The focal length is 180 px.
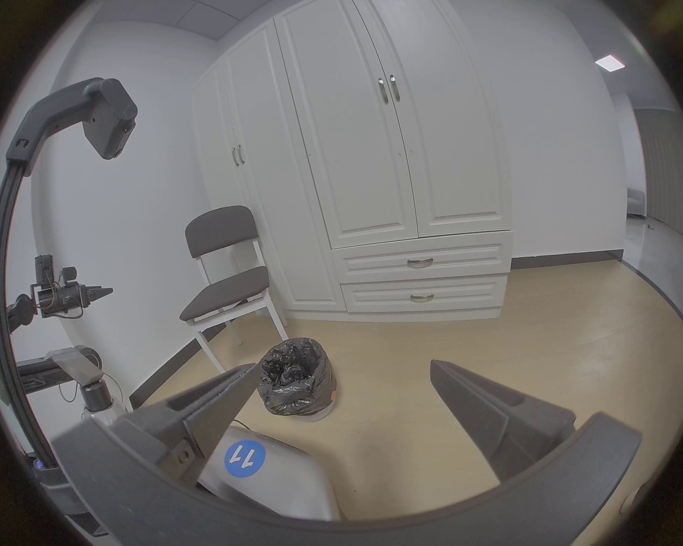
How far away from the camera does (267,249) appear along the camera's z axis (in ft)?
3.329

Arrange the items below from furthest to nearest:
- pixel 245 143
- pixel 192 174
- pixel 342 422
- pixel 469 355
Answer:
pixel 192 174 > pixel 245 143 > pixel 469 355 > pixel 342 422

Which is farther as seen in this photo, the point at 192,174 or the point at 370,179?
the point at 192,174

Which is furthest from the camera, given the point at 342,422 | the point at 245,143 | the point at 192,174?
the point at 192,174

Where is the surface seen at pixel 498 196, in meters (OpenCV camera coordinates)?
(0.597, -0.291, 0.534)

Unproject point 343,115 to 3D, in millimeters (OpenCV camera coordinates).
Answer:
(10, -628, 596)

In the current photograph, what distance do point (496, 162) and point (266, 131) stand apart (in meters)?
0.988

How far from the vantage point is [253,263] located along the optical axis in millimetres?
1103

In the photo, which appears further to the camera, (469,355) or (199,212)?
(199,212)

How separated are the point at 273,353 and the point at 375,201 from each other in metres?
0.698

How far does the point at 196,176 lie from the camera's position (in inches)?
42.75

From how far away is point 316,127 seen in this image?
2.124 ft

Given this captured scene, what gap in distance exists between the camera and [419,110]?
504 mm

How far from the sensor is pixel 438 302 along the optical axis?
0.803m

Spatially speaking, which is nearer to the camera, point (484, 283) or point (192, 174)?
point (484, 283)

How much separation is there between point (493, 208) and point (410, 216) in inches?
13.29

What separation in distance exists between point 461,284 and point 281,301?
1028 millimetres

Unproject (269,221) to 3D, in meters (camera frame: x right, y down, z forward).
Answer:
(-0.382, -0.277, 0.930)

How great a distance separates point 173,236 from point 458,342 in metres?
1.751

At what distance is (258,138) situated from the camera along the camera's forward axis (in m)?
0.739

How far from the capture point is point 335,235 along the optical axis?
0.839 metres

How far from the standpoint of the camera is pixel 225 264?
1.316 metres

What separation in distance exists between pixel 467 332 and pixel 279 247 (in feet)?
3.421
